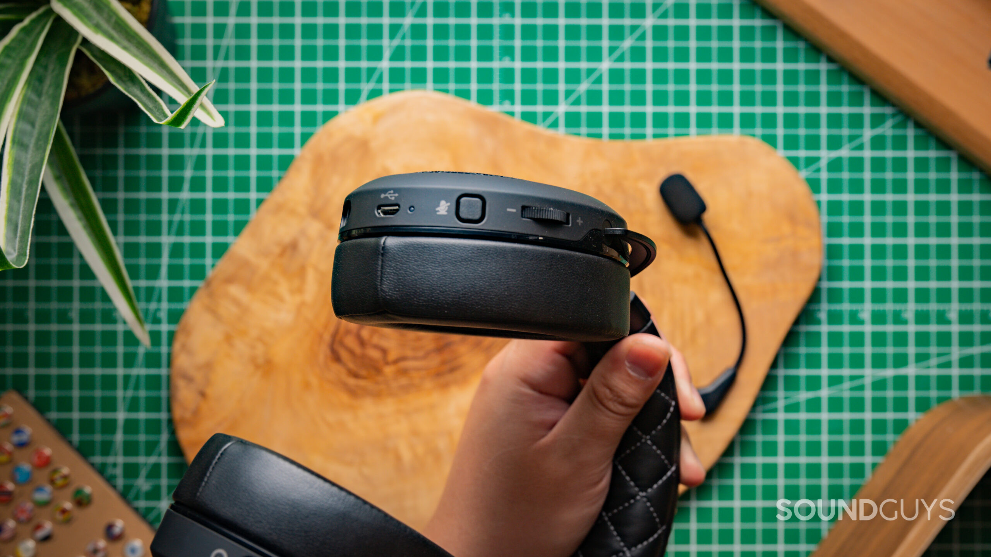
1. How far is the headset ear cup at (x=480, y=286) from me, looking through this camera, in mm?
The camera is 182 mm from the headset ear cup at (x=480, y=286).
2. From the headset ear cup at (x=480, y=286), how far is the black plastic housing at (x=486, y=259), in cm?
The distance is about 0.8 cm.
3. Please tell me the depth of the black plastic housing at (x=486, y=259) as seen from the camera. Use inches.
7.3 in from the camera.
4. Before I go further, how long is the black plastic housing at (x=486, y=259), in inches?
It measures roughly 3.4 in.
